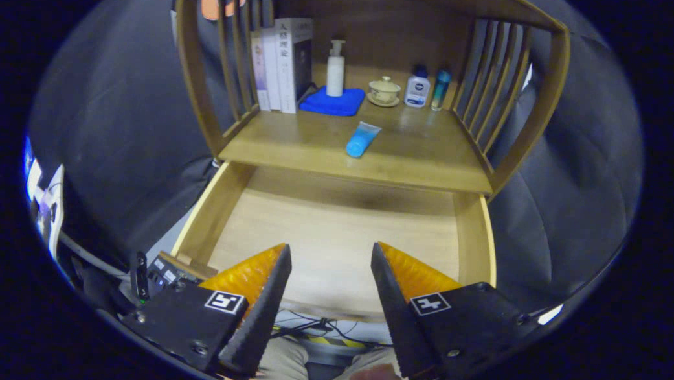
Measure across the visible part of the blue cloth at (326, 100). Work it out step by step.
True size ≈ 14.4 cm
Opposite edges: (304, 99), (361, 103)
Size in the image = √((361 - 304)² + (103 - 99)²) = 57 px
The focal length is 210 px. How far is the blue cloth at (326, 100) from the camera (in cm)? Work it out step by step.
Distance = focal length × true size / size in the image = 210 × 14.4 / 57 = 53.1 cm
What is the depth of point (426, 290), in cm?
7.8
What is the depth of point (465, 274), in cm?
28.3
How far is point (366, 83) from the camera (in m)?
0.54
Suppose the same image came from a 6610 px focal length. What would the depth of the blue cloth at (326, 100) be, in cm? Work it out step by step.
Distance = focal length × true size / size in the image = 6610 × 14.4 / 57 = 1669.9 cm
